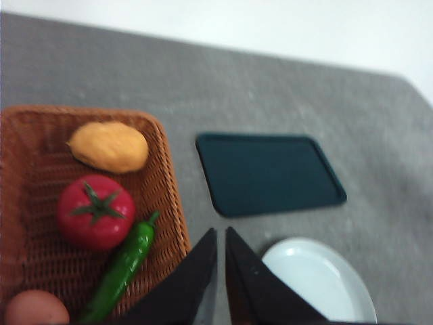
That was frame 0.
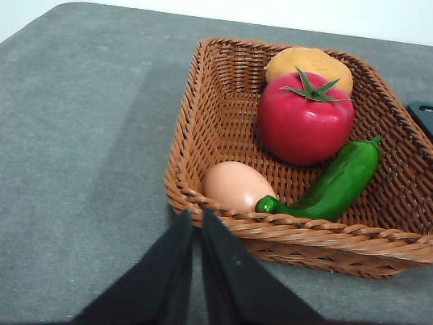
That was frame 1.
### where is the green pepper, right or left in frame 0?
Left.

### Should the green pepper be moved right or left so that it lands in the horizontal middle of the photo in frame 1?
Left.

